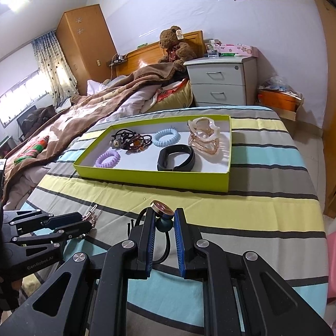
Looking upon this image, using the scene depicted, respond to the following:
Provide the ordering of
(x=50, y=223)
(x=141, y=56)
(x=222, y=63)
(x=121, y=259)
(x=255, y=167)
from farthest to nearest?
(x=141, y=56)
(x=222, y=63)
(x=255, y=167)
(x=50, y=223)
(x=121, y=259)

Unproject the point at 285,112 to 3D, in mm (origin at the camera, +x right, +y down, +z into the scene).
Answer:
(815, -393, 827)

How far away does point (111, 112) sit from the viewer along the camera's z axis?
0.790m

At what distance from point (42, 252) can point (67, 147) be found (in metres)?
0.646

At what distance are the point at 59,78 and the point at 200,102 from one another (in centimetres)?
249.4

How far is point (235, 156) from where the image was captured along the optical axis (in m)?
0.228

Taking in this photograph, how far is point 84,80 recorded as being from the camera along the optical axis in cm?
190.2

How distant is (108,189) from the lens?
245 millimetres

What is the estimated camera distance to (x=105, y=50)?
5.600ft

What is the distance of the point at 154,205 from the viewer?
120mm

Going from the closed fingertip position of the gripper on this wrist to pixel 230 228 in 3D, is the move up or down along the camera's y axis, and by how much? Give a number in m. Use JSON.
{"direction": "down", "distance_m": 0.022}

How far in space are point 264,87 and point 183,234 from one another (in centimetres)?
128.4

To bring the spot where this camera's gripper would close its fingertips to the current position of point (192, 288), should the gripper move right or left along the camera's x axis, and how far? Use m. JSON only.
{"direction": "right", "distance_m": 0.026}

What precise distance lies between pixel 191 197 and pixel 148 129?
0.204 metres

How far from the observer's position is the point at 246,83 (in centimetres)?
78.6

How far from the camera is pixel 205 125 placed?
0.836 feet

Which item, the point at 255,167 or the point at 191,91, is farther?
the point at 191,91

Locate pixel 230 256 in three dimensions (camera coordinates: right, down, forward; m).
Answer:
(0.034, 0.046, 0.070)

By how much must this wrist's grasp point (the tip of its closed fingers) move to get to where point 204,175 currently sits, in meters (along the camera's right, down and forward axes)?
(0.043, -0.032, 0.047)

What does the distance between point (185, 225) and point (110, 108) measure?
96.1 cm

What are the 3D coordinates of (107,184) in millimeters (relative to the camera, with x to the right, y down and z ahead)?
(-101, 28, 253)

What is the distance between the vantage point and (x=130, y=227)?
0.180 m

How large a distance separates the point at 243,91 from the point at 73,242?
1022 millimetres

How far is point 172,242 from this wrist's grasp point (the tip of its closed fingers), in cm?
4.7

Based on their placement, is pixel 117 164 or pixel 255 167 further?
pixel 117 164

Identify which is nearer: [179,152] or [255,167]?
[255,167]

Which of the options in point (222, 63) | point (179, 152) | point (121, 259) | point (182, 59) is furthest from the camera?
point (182, 59)
